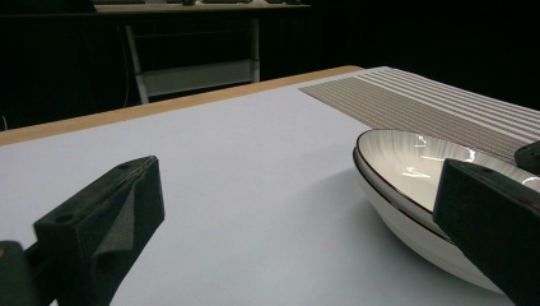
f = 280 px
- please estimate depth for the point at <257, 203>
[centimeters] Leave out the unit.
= 26.7
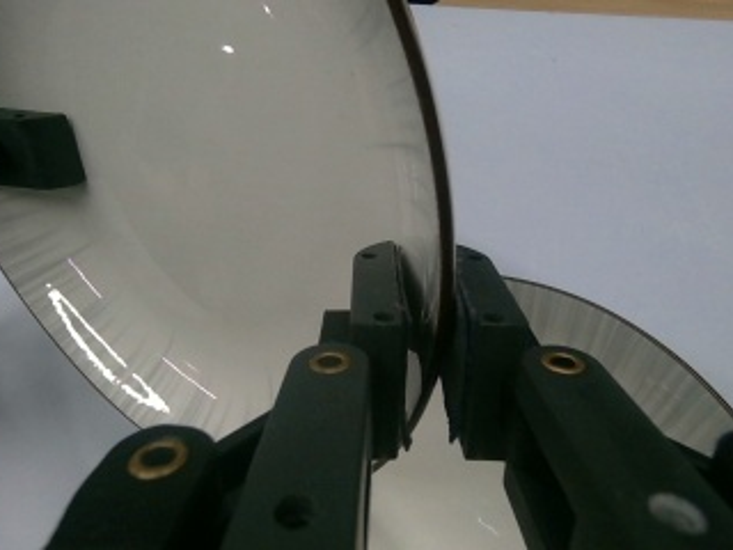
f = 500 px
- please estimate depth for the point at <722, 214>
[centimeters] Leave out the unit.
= 21.1
